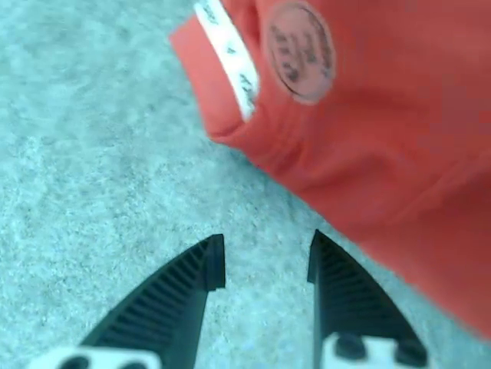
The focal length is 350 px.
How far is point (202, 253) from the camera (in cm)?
12.0
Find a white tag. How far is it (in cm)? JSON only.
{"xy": [225, 40], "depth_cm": 12.5}
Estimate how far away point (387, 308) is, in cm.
9.0
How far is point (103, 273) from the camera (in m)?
0.187
